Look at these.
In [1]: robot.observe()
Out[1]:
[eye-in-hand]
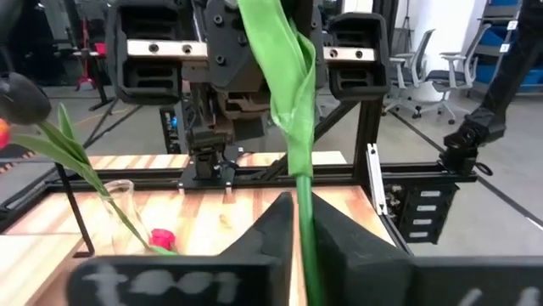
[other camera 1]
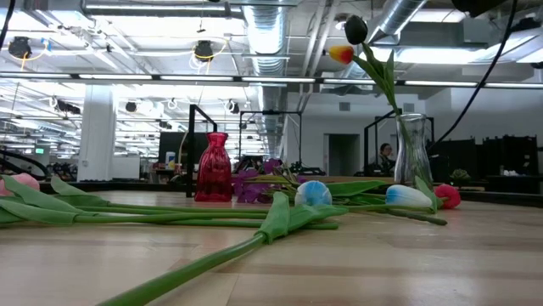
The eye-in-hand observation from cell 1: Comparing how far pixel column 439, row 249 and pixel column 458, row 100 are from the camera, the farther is pixel column 458, row 100.
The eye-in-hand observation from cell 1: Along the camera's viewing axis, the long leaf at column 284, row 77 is 10 centimetres out.
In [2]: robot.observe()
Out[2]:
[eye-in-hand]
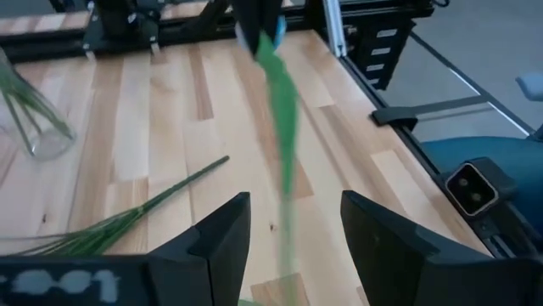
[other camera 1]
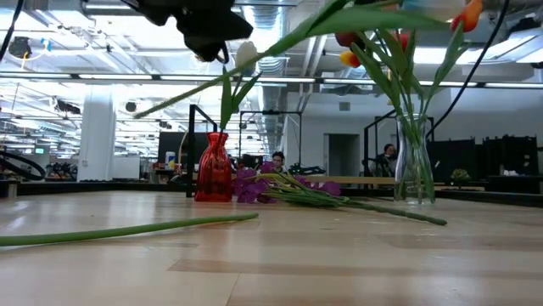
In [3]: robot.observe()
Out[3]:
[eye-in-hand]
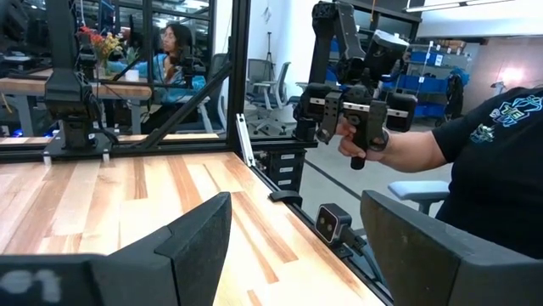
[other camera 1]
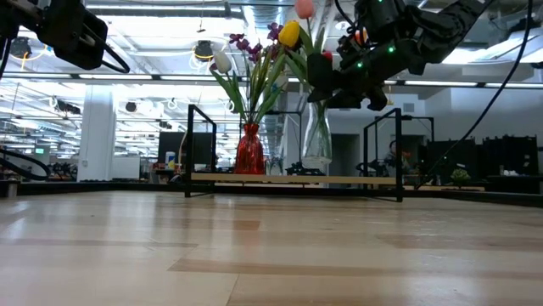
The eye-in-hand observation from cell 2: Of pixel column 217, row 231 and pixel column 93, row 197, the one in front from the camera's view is pixel column 217, row 231.
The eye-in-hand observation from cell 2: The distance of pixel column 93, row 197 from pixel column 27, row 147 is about 11 centimetres.
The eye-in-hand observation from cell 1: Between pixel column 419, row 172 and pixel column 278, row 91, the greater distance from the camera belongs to pixel column 419, row 172.
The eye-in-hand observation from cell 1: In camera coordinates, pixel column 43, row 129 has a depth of 27 centimetres.
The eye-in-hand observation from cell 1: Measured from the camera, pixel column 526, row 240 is 162 centimetres away.
